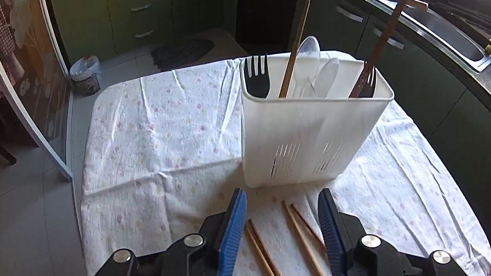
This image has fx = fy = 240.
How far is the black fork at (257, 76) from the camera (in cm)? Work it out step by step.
Real size ≈ 2.4 cm
Edge pixels: (244, 78), (268, 75)
Size in the image = √((268 − 244)² + (78 − 75)²) = 24 px
Distance = focal length × real size ÷ size in the image = 240 × 2.4 ÷ 24 = 24.0 cm
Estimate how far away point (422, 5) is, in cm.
72.7
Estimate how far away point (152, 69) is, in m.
1.502
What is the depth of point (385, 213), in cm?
30.6
